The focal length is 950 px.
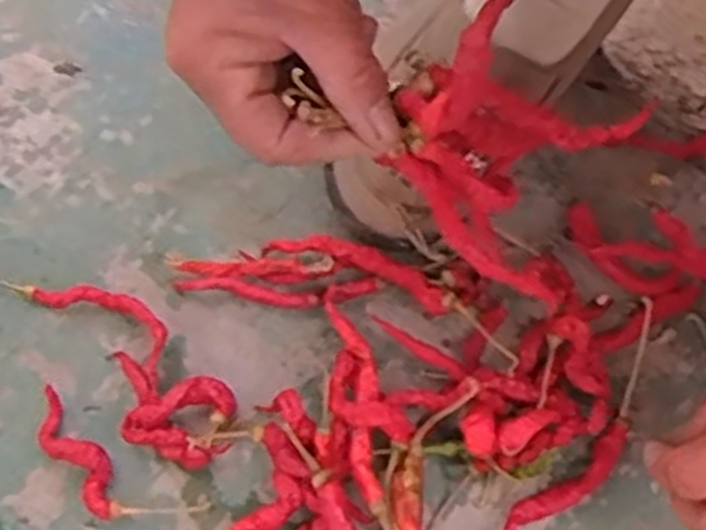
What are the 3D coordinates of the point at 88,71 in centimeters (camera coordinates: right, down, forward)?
(-13.6, -10.0, 49.4)

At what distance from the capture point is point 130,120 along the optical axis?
48.5 centimetres

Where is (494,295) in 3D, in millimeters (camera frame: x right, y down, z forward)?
(67, 14, 450)

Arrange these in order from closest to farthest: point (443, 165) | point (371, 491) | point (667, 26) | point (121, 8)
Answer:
1. point (443, 165)
2. point (371, 491)
3. point (121, 8)
4. point (667, 26)

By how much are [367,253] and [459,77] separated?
0.478ft

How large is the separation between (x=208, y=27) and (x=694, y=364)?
11.01 inches

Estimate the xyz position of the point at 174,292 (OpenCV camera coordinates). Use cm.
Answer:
(-8.5, 1.3, 45.6)

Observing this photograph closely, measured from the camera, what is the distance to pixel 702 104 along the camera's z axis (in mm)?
587

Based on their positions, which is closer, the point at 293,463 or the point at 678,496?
the point at 678,496

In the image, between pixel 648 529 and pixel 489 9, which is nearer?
pixel 489 9

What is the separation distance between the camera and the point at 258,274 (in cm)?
45.3

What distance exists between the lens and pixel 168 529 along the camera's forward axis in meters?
0.425

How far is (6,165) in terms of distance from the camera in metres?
0.478

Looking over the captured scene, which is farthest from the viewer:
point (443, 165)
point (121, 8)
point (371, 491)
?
point (121, 8)

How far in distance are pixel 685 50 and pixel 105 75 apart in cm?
35.4

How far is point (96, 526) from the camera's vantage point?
426 millimetres

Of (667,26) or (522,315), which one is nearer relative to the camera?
(522,315)

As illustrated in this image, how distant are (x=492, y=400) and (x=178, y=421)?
5.60 inches

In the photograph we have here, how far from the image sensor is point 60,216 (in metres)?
0.472

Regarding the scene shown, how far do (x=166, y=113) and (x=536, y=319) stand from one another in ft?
0.693

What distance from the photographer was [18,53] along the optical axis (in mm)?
499

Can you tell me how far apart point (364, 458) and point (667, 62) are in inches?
13.34

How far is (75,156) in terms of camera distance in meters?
0.480
